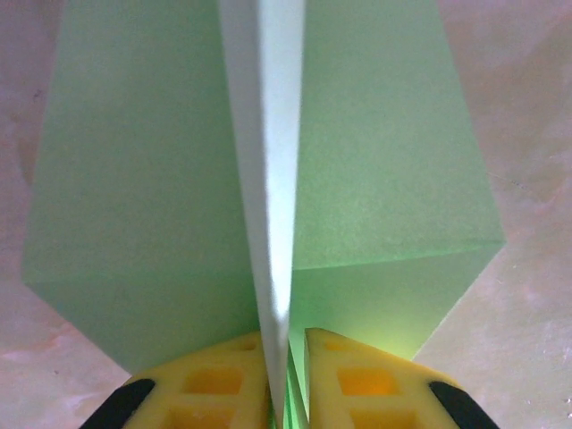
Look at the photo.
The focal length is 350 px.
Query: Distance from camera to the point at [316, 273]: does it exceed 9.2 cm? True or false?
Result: false
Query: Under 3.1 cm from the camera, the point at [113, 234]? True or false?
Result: false
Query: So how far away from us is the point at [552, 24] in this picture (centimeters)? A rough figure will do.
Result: approximately 8 cm
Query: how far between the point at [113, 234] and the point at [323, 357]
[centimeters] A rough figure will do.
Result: approximately 5 cm
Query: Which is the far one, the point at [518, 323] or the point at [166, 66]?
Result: the point at [518, 323]
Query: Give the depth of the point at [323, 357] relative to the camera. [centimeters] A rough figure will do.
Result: approximately 7 cm
